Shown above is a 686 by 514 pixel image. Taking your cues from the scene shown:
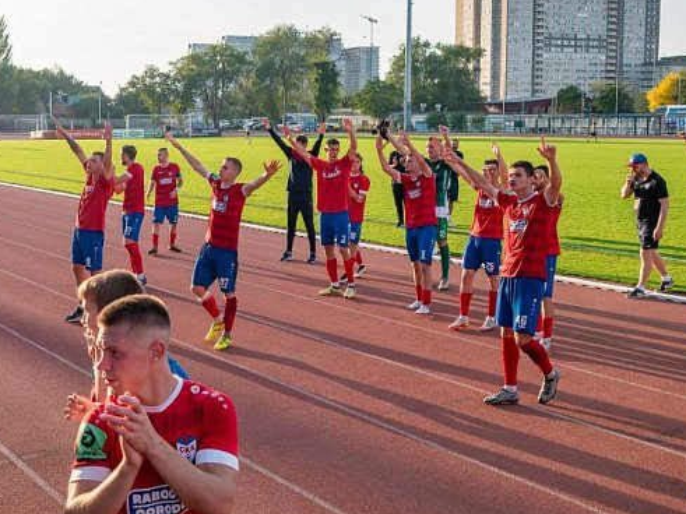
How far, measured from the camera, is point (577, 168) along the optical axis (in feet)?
125

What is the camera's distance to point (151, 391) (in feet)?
10.2

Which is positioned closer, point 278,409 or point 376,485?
point 376,485

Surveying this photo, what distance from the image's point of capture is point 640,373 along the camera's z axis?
987 centimetres

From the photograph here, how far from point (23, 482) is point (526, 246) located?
4.85 meters

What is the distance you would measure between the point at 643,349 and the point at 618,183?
21.4 metres

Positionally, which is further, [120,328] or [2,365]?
[2,365]

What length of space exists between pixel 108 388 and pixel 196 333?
822 centimetres

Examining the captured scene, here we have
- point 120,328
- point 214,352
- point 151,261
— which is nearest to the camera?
point 120,328

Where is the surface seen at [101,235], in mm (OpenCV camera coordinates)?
(-3267, -292, 11821)

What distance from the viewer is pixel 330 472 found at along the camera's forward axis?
6.93 m

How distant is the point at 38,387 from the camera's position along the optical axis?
8.88 metres

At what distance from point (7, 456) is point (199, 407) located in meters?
4.66

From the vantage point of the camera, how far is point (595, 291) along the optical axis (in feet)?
47.3

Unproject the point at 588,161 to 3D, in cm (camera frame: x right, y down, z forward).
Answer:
(1159, -452, 4241)

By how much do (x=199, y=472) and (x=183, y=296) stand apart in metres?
11.1

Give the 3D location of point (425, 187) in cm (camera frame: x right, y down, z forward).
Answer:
(115, -97, 1243)

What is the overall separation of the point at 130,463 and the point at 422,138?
70300mm

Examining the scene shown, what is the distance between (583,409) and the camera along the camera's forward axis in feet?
28.3

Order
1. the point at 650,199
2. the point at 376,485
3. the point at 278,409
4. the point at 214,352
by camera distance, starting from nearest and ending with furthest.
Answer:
the point at 376,485
the point at 278,409
the point at 214,352
the point at 650,199

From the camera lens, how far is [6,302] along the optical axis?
1313cm

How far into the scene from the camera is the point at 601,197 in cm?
2691

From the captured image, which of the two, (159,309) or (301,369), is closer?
(159,309)
